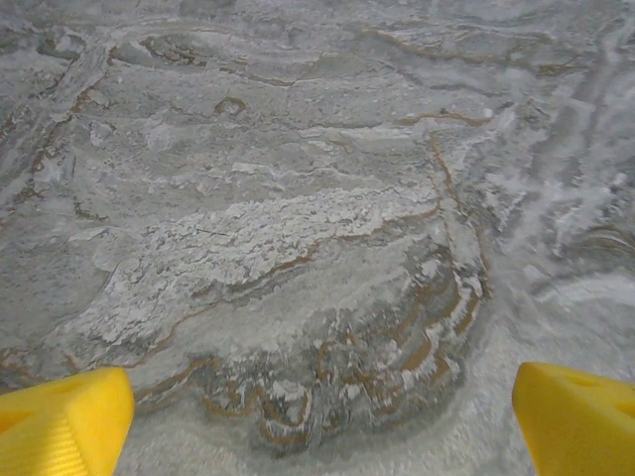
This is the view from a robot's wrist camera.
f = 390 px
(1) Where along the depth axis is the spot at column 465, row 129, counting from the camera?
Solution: 7.1 inches.
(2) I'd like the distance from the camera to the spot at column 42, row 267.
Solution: 6.2 inches.
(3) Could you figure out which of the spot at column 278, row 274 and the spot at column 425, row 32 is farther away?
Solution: The spot at column 425, row 32.
